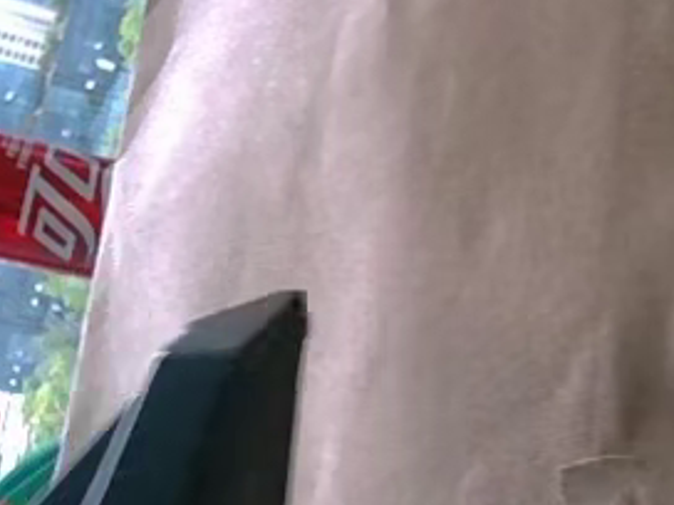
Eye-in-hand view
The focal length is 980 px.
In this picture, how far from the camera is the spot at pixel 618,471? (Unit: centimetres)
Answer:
10.1 cm
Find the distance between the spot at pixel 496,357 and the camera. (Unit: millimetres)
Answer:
114 mm
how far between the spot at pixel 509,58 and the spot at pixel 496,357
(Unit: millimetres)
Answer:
42 mm
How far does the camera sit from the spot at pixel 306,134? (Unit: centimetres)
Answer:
16.6 cm
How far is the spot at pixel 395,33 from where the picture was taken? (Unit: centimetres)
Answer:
14.9 cm
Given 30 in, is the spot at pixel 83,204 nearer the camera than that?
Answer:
Yep
